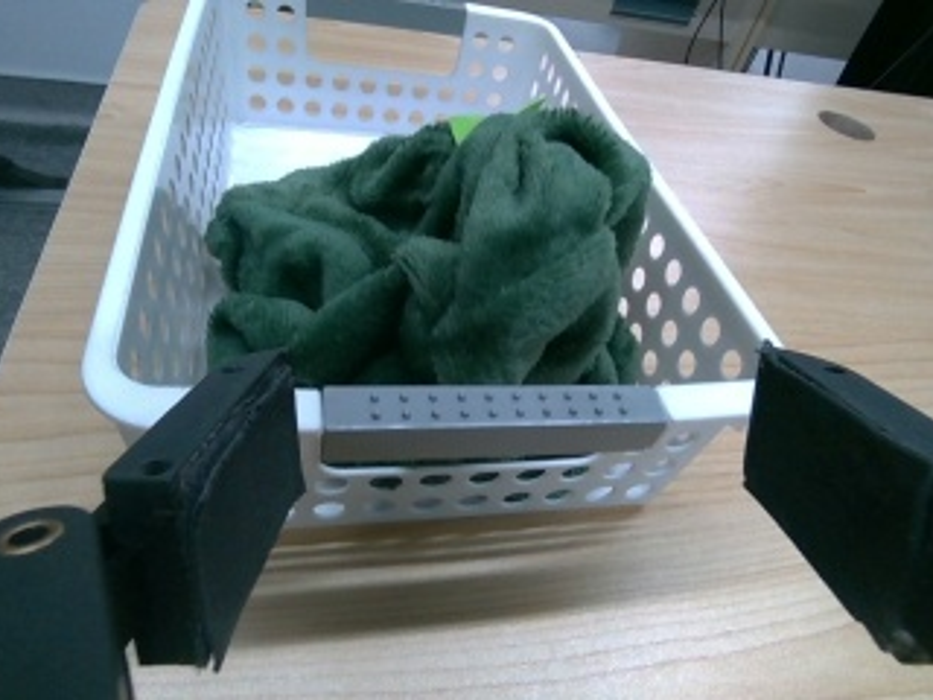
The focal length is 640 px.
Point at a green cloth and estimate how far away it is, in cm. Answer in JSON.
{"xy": [424, 258], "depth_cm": 16.8}
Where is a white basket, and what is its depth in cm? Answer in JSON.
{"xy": [263, 112], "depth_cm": 33.3}
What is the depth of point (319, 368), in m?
0.18
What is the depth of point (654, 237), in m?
0.23
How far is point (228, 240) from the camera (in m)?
0.23
